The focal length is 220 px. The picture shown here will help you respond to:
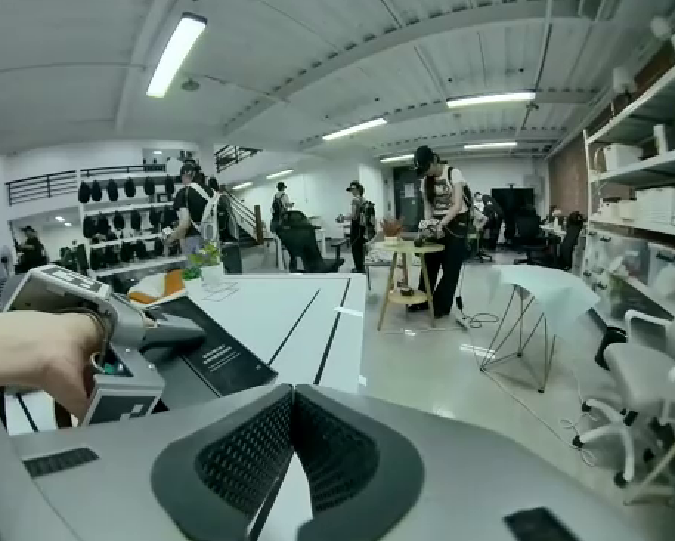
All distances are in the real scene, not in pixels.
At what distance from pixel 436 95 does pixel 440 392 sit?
13.555 ft

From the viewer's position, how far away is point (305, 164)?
4.93 m

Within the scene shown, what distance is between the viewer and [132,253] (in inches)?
84.28

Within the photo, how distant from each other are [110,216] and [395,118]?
4856 millimetres

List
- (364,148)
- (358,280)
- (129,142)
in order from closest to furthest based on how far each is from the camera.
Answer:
1. (358,280)
2. (129,142)
3. (364,148)

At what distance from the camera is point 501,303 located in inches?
92.16

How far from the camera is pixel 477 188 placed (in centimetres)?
540.5

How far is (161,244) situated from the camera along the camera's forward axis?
8.004 ft

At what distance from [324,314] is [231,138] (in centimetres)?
446.7

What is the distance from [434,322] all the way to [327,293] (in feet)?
5.88

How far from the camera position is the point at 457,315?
215.6cm

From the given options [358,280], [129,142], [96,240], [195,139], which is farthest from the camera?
[195,139]

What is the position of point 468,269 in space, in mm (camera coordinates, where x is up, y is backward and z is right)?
(19, -3677, 2268)

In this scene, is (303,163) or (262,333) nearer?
(262,333)

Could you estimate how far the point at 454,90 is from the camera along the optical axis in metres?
2.89

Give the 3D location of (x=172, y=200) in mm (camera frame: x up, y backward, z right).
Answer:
(1035, -2569, -2321)

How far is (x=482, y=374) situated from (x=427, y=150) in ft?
5.65

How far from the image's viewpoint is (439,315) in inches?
84.52

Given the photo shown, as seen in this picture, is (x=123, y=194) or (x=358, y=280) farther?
(x=123, y=194)

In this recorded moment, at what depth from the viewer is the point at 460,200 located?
5.646 feet

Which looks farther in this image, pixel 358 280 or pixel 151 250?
pixel 151 250

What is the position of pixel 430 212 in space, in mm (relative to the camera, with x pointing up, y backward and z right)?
(523, -1968, 849)

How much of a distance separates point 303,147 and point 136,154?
213.56 inches
